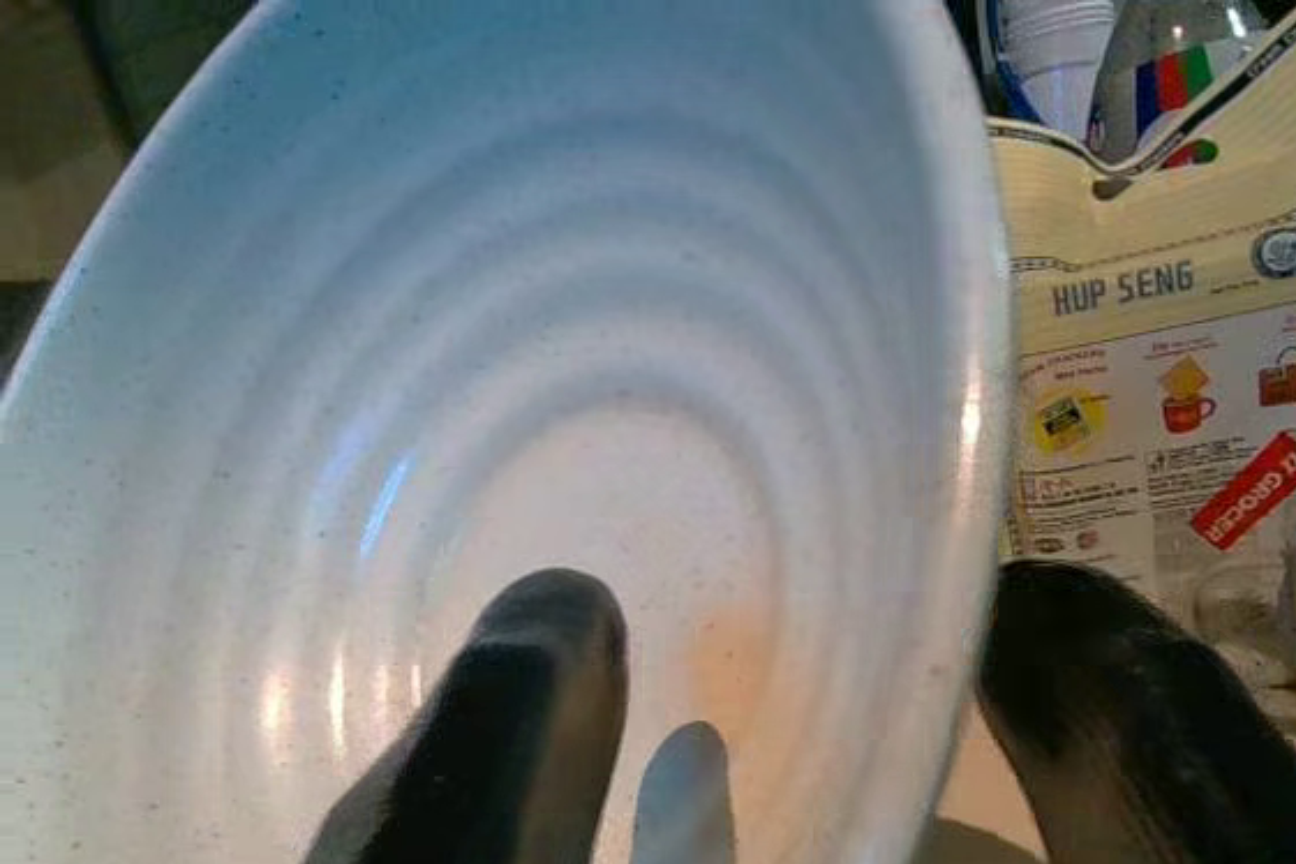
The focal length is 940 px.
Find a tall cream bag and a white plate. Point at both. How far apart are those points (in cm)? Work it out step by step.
Tall cream bag: pixel (1234, 289), depth ≈ 30.6 cm
White plate: pixel (465, 294), depth ≈ 15.6 cm
Difference across the image ≈ 21.3 cm
Depth difference = 30.6 − 15.6 = 15.0 cm
Straight-line distance = √(difference across the image² + depth difference²) = √(21.3² + 15.0²) = 26.1 cm
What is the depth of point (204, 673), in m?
0.163
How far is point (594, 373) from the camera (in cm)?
14.7
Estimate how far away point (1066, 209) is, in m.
0.347
